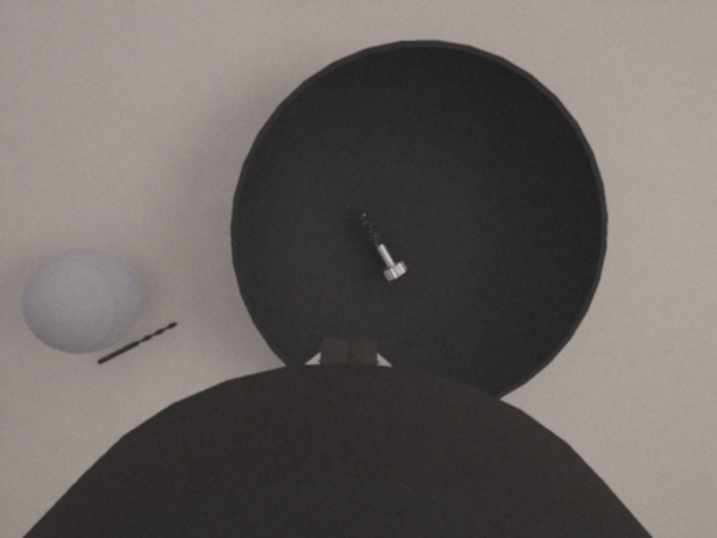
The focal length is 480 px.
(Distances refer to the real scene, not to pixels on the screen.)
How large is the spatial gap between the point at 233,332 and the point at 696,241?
11.35 inches

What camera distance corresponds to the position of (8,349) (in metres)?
0.292

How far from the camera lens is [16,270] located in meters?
0.285

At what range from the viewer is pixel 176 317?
0.957 feet

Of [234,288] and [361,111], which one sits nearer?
[361,111]

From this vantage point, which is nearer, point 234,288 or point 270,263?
point 270,263

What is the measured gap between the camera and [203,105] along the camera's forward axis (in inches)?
10.80

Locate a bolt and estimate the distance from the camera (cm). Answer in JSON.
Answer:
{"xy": [383, 251], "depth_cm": 27.4}

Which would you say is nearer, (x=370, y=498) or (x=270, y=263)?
(x=370, y=498)

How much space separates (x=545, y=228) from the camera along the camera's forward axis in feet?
0.880

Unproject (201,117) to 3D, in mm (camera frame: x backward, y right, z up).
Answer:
(-275, -91, 87)

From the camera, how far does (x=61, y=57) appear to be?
0.269 m

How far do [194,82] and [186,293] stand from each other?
0.123m

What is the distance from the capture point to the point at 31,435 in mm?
300

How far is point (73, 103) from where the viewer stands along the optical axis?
10.74 inches

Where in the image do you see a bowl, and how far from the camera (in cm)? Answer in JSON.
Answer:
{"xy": [438, 205], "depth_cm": 28.1}

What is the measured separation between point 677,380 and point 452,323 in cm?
15.3

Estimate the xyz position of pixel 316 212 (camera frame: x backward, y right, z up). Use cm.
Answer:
(-27.7, -2.4, 3.3)

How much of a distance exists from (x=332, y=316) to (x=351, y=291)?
0.063ft
